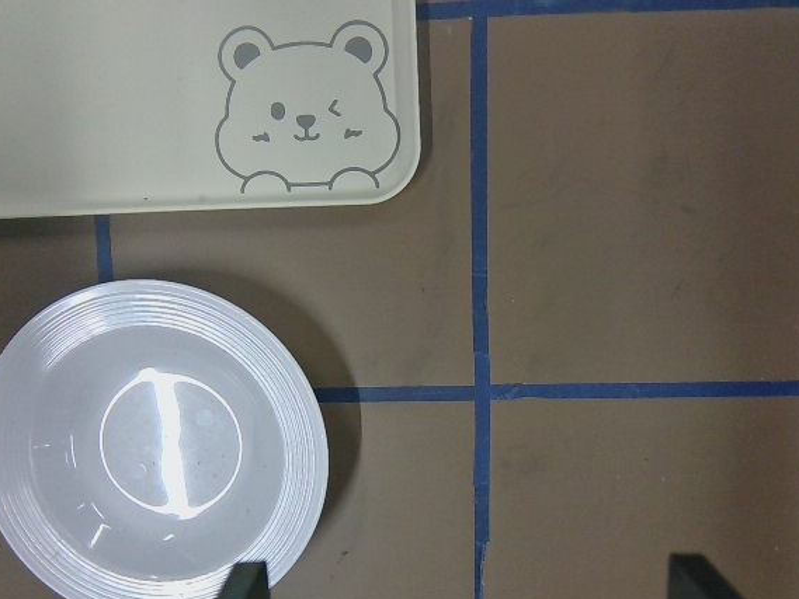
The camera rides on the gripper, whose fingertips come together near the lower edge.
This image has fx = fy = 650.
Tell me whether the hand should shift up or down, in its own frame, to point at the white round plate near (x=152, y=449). down
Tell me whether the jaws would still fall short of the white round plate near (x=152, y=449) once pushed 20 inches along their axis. no
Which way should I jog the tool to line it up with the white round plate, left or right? left
